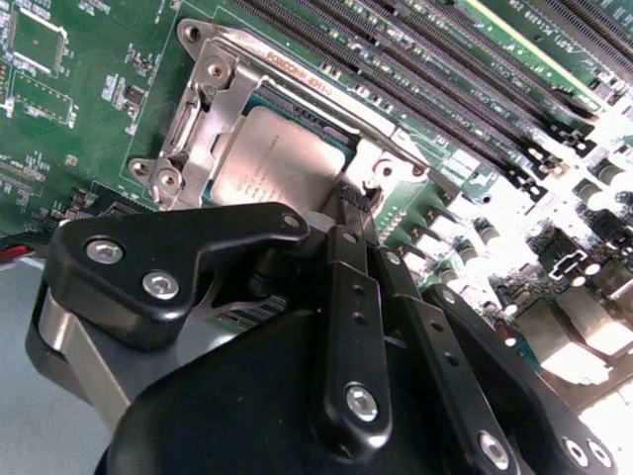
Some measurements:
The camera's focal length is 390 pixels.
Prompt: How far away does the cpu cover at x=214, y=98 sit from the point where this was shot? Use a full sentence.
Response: From where the picture was taken, the cpu cover at x=214, y=98 is about 13.3 cm away.

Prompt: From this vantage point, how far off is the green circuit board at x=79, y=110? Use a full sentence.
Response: Seen from the camera, the green circuit board at x=79, y=110 lies at a depth of 14.4 cm.

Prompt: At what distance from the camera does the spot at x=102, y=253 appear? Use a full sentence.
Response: The picture puts the spot at x=102, y=253 at a depth of 7.3 cm.

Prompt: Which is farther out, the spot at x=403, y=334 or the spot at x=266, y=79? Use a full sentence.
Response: Between the spot at x=403, y=334 and the spot at x=266, y=79, the one lying at greater depth is the spot at x=266, y=79.

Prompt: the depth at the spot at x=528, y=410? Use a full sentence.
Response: The z-distance from the camera to the spot at x=528, y=410 is 8.8 cm.

